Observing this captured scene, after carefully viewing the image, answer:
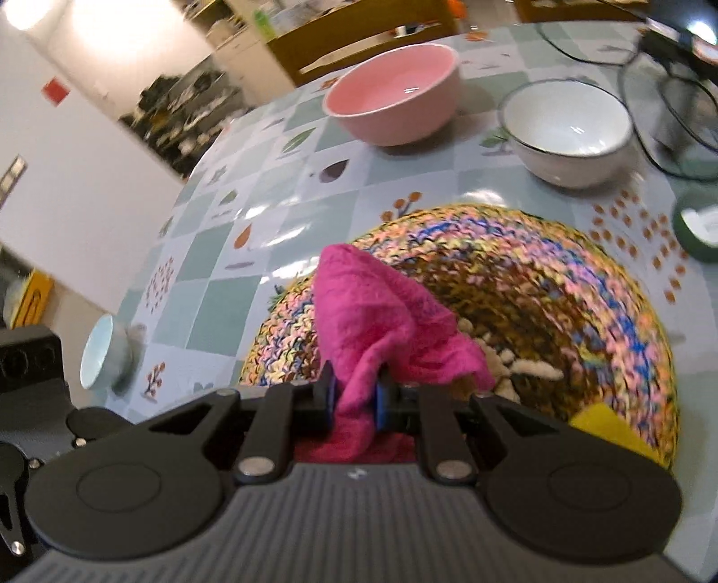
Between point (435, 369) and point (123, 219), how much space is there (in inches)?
73.09

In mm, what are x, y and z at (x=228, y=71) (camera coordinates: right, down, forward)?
(-1154, -1995, 2411)

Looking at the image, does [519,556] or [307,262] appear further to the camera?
[307,262]

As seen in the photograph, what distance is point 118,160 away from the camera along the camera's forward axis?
137.5 centimetres

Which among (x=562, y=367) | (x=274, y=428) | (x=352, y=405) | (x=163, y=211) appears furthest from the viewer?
(x=163, y=211)

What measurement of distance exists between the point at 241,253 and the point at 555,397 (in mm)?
403

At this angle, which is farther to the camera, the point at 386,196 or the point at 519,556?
the point at 386,196

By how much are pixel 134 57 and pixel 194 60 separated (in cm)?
73.4

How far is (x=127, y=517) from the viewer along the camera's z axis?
3.5 centimetres

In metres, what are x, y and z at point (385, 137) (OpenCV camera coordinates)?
(0.032, -0.170, 0.343)

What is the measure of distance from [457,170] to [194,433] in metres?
0.346

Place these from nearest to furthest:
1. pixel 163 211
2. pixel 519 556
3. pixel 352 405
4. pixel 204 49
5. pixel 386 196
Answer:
pixel 519 556 → pixel 352 405 → pixel 386 196 → pixel 163 211 → pixel 204 49

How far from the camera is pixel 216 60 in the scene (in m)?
2.307

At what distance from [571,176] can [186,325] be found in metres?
0.471

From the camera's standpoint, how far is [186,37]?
2.077 m

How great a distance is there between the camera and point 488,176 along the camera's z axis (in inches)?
12.13

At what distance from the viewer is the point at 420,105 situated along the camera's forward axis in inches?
11.87

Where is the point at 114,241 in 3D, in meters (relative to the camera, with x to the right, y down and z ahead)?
(-1.243, -0.259, 1.392)

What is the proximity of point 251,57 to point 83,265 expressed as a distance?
2.209 m

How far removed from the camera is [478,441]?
0.242 ft

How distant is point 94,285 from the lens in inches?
50.78

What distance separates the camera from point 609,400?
15.5cm
